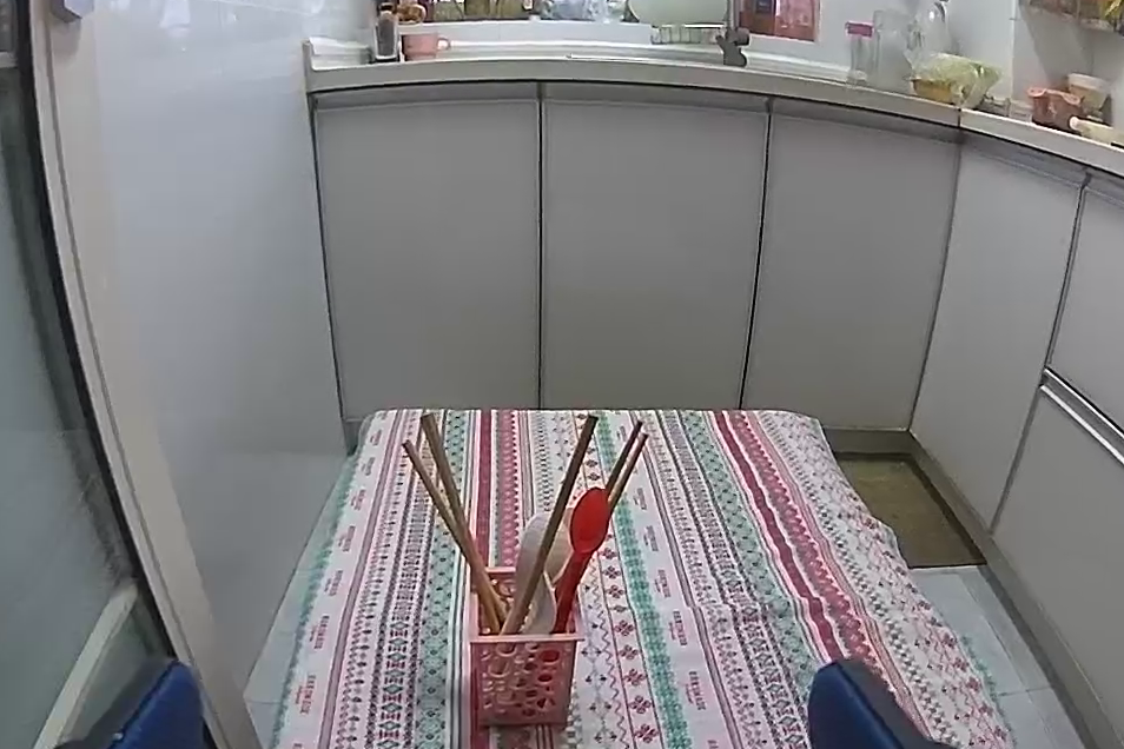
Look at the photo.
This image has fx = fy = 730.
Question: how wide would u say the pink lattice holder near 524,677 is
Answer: Around 7.1 cm across.

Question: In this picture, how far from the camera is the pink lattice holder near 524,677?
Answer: It's 49.6 cm away.

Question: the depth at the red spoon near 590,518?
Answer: 47.6 cm from the camera.

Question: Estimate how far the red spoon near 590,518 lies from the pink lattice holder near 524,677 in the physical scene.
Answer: They're about 12.4 cm apart.

